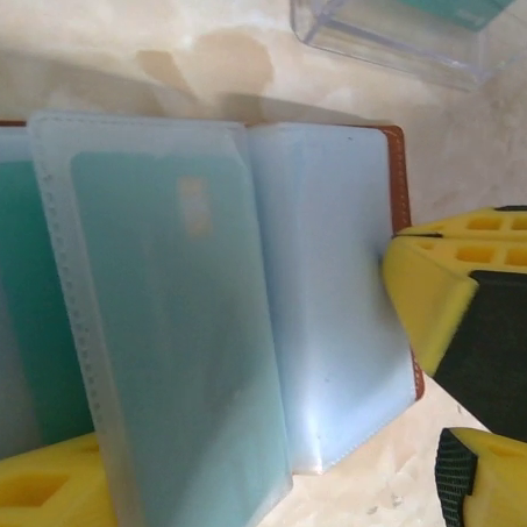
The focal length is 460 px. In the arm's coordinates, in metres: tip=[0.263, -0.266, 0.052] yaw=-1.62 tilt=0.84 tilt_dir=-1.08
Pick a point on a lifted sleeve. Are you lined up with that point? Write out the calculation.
Lifted sleeve: at (265, 405)
Going straight down, the gripper lands at: (261, 430)
Gap right in the picture: about 0.003 m
Gap up in the picture: about 0.004 m
Picture right, in the arm's axes = (cos(yaw), sin(yaw)) = (cos(-1.62), sin(-1.62)) = (-0.049, -0.999)
Picture up, in the arm's axes = (-sin(yaw), cos(yaw)) = (0.999, -0.049)
Move = gap right * picture right + gap up * picture up = 0.003 * (-0.049, -0.999) + 0.004 * (0.999, -0.049) = (0.004, -0.003) m
Target = tip + move = (0.263, -0.266) + (0.004, -0.003) = (0.267, -0.269) m
Distance to move = sqrt(0.004^2 + (-0.003)^2) = 0.005 m
Lined up (within 0.02 m)? 0.005 < 0.02, so yes
